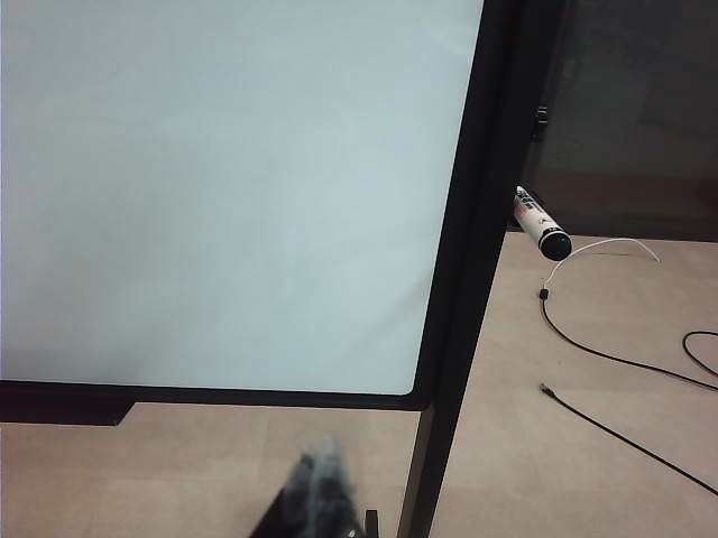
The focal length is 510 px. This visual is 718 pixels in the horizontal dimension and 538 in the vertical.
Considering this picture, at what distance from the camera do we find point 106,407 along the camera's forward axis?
36.9 centimetres

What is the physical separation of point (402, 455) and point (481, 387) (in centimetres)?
30.8

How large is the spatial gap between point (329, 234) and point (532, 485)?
100.6 centimetres

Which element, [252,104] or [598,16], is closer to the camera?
[252,104]

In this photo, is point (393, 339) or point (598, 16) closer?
point (393, 339)

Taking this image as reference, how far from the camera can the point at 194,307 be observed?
34.2 cm

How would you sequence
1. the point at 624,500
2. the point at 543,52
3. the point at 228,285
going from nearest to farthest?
the point at 543,52, the point at 228,285, the point at 624,500

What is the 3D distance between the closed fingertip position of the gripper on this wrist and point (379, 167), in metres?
0.223

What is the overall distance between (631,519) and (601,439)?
20.6 cm

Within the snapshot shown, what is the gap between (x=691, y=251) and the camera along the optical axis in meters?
2.159

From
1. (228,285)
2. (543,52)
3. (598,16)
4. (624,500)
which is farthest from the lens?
(598,16)

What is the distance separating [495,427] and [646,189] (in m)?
1.341

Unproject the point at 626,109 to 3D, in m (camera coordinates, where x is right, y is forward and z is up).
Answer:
(0.948, 1.862, 0.575)

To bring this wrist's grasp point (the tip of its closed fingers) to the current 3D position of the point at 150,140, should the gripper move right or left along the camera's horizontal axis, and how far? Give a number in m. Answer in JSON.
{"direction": "left", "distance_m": 0.111}

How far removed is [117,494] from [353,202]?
3.347 ft

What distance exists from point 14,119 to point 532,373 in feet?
4.479

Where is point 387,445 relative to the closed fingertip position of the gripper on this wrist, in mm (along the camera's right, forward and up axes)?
(61, 1099, -379)

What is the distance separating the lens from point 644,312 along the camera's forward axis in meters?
1.734

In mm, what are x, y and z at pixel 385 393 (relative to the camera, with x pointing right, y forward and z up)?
(15, 387, -96)

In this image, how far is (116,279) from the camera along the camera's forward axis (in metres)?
0.331

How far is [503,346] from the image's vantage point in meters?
1.502

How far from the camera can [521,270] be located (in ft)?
6.206

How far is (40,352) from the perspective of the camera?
361mm

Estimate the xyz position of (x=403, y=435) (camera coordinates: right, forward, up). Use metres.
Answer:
(0.090, 1.221, -0.402)

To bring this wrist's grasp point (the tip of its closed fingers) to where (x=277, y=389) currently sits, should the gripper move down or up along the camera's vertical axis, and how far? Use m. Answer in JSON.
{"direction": "down", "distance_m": 0.053}

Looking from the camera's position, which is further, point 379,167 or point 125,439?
point 125,439

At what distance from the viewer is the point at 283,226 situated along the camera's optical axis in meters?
0.314
